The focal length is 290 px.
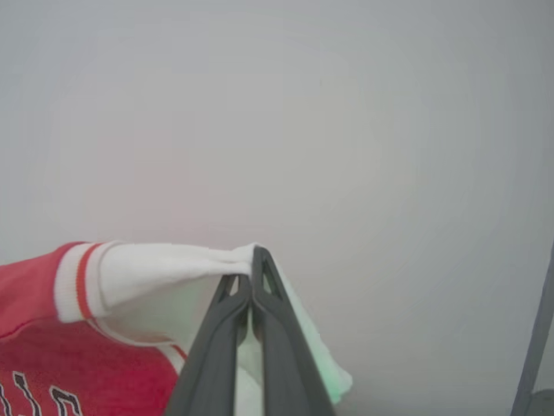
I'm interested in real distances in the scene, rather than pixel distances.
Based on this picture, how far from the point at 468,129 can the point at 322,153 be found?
140mm

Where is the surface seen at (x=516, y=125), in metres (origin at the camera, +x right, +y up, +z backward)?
(0.227, 0.079, -0.290)

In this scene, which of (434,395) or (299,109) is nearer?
(299,109)

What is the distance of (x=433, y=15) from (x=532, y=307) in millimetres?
339

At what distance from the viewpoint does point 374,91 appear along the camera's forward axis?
0.945ft

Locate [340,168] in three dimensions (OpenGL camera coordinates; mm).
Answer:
(66, 42, -314)

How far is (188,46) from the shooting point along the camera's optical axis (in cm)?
28.4

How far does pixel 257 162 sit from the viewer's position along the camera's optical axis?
1.041 feet

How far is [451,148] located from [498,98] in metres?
0.058

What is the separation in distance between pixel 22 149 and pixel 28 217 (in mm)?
97

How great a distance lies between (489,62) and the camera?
275 mm

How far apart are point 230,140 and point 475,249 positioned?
11.55 inches

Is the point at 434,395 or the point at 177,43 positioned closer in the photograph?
the point at 177,43

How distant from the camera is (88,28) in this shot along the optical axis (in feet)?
0.949

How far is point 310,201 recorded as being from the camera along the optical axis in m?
0.328

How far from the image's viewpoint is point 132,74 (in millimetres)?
295

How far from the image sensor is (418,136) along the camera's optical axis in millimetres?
299

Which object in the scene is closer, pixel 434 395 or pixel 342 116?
pixel 342 116

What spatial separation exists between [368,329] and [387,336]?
25 millimetres

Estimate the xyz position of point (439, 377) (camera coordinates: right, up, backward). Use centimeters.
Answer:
(21.4, -22.4, -39.7)

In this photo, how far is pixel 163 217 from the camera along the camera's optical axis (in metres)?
0.347
